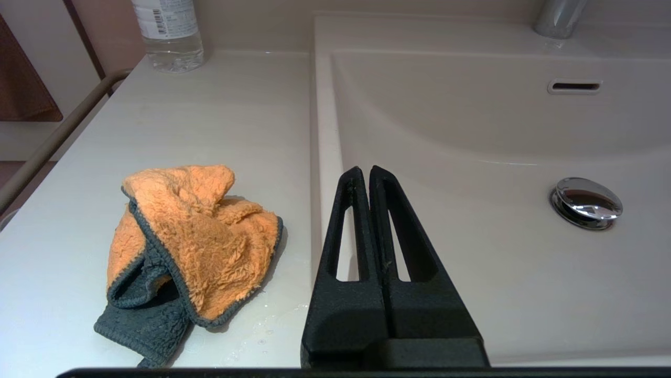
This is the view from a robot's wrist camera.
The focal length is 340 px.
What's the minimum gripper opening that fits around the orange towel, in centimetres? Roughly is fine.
9 cm
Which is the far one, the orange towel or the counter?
The counter
